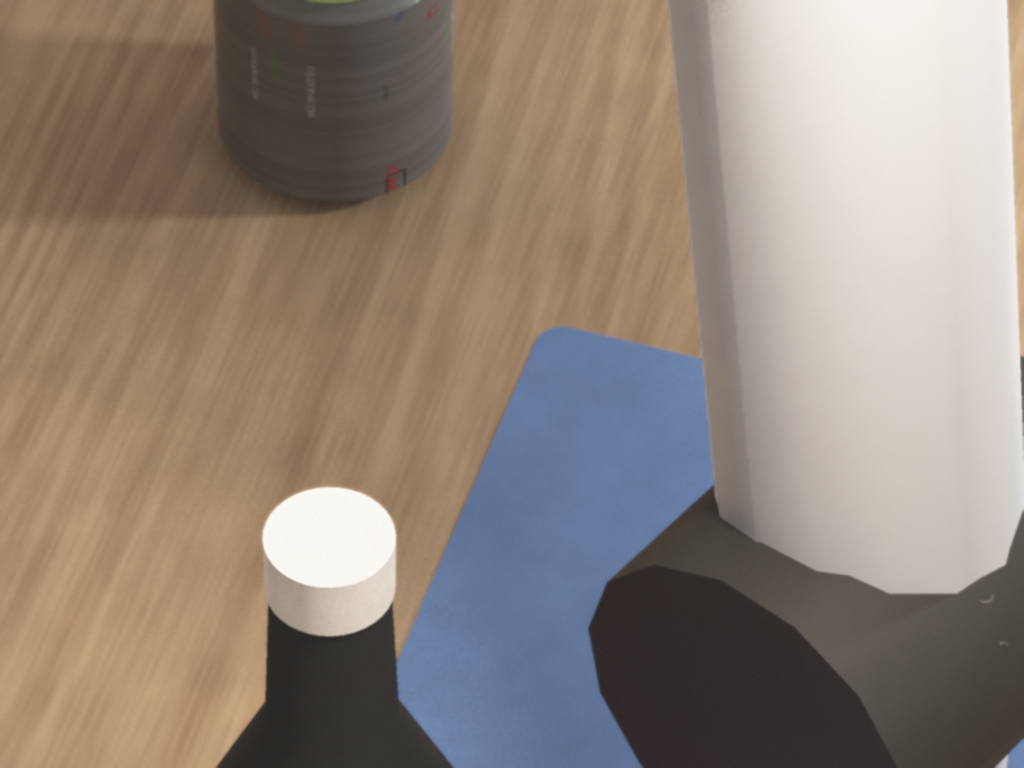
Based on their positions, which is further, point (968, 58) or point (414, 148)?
point (414, 148)

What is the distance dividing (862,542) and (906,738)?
0.049 m

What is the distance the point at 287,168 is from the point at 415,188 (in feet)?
0.155

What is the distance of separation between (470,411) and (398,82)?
0.369ft

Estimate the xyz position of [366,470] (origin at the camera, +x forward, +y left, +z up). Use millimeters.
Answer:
(1478, 46, -27)

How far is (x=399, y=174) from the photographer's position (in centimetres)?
155.1

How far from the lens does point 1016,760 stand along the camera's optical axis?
1402 mm

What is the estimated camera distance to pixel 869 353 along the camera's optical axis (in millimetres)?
1079

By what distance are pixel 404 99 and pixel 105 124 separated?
11.7 centimetres

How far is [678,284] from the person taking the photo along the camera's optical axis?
1.536m

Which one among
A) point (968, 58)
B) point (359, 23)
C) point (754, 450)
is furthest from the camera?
point (359, 23)

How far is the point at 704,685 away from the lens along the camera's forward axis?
1.157 metres

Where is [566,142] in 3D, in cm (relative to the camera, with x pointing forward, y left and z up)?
(158.1, -1.8, 8.2)

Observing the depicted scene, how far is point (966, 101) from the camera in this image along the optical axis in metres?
1.046

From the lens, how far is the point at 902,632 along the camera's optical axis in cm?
112.6

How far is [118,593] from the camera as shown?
1.441 m

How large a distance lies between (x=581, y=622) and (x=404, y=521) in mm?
69

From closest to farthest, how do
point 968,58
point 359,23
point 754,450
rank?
point 968,58, point 754,450, point 359,23

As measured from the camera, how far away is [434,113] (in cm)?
154.7

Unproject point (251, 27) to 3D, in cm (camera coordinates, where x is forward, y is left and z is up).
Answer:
(150.7, 8.4, 11.5)

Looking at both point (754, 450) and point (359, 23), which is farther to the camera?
point (359, 23)

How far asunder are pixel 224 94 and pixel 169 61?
0.208ft
